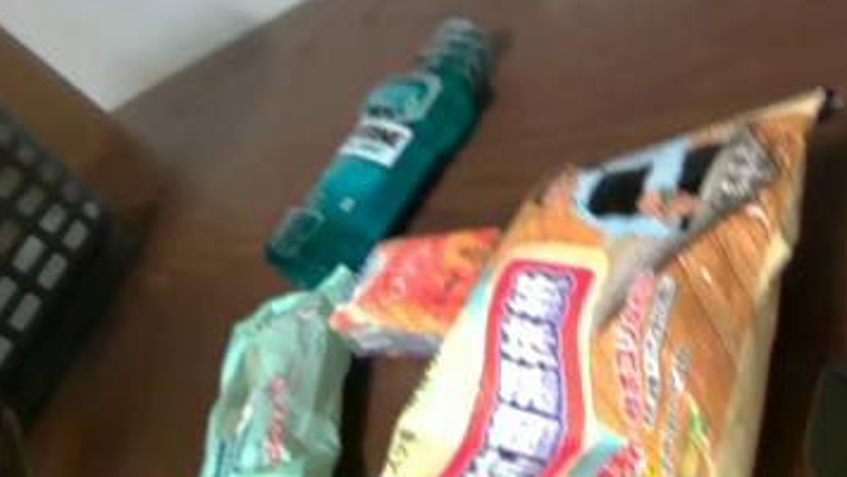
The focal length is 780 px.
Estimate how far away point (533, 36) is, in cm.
44.4
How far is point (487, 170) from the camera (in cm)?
38.9
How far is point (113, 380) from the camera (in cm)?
52.4
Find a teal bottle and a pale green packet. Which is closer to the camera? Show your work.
Teal bottle: pixel (418, 115), depth ~ 40.4 cm
Pale green packet: pixel (270, 442), depth ~ 31.4 cm
Comparison: 31.4 < 40.4
Answer: pale green packet
